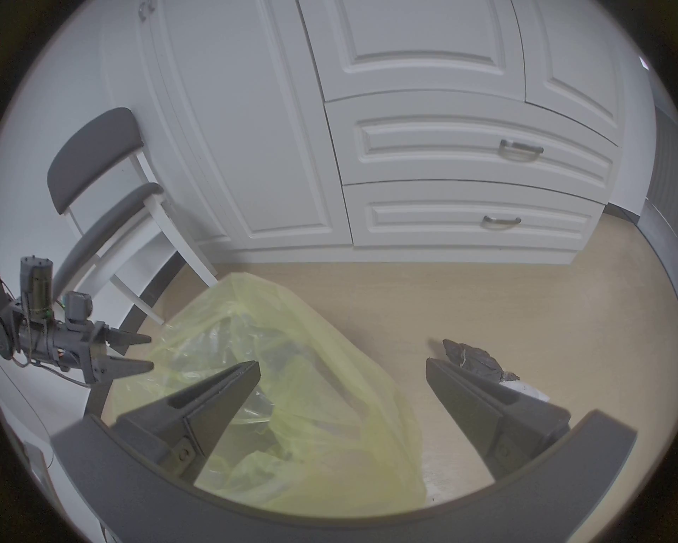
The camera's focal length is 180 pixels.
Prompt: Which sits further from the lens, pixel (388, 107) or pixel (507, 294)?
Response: Pixel (507, 294).

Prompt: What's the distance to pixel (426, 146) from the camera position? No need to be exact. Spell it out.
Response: Twelve inches.

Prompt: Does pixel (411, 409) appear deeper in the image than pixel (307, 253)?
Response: No.

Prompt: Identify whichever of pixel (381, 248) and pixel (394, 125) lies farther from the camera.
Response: Pixel (381, 248).

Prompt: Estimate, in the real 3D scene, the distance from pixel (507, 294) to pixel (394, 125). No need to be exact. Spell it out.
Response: Twenty inches.

